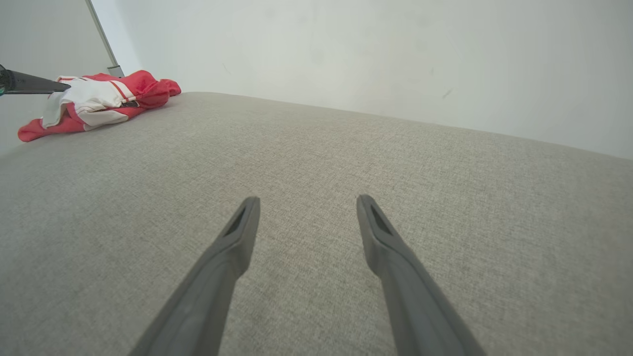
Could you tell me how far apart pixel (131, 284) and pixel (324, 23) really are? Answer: Somewhere around 546 mm.
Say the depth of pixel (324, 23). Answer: Depth: 485 mm.
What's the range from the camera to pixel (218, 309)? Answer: 69 mm, roughly.
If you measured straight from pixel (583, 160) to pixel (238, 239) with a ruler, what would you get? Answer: I'd say 286 mm.
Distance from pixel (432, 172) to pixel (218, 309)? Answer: Close to 172 mm.
